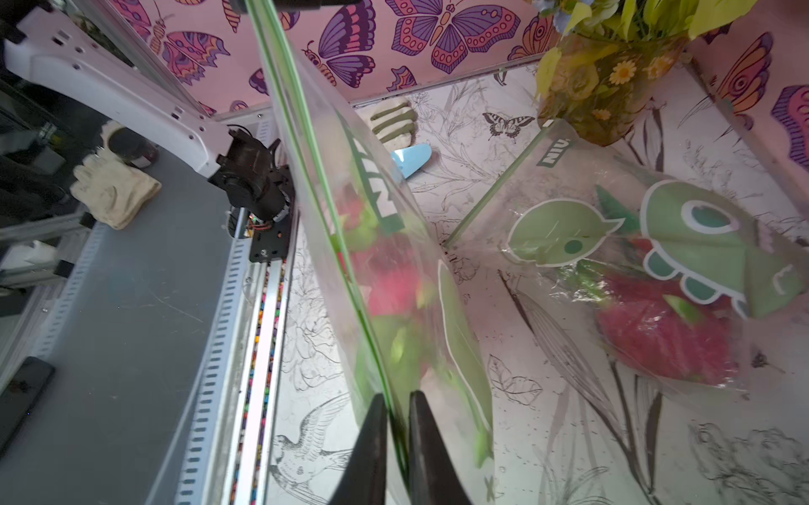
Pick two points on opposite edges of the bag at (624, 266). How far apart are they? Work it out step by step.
True size: about 16.9 cm
Opposite edges: (593, 315), (679, 181)
Apparent size = sqrt((679 - 593)^2 + (315 - 181)^2) = 159 px
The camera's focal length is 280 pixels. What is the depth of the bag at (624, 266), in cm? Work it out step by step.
Distance = focal length * true size / apparent size = 280 * 16.9 / 159 = 29.8 cm
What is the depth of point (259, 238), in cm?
52.1
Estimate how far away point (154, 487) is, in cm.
38.6
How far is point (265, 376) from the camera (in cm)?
42.0
